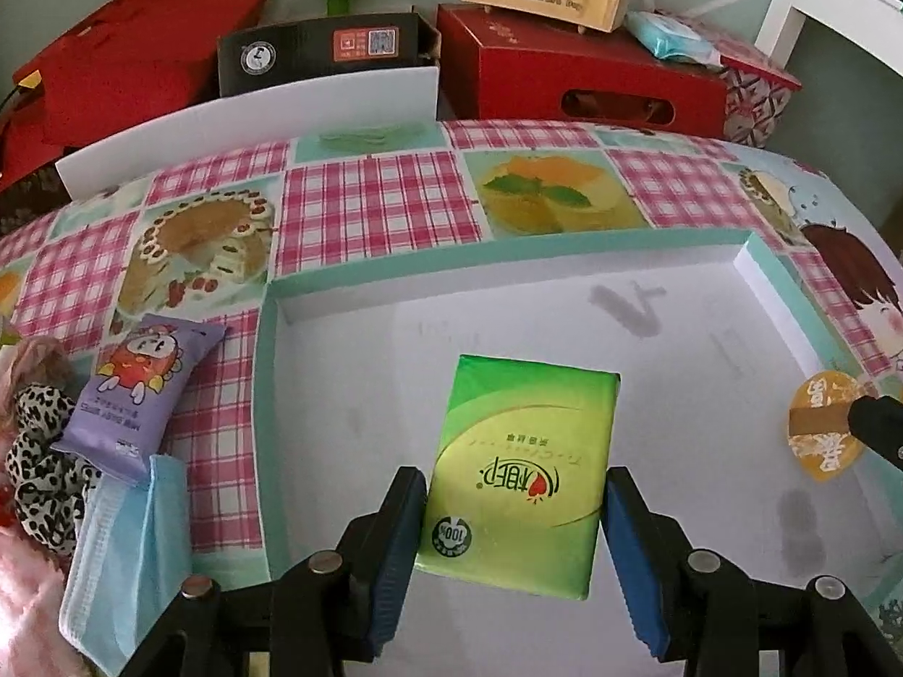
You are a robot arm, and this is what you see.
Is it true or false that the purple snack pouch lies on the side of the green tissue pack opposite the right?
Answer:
true
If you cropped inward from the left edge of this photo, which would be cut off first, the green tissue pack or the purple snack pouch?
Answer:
the purple snack pouch
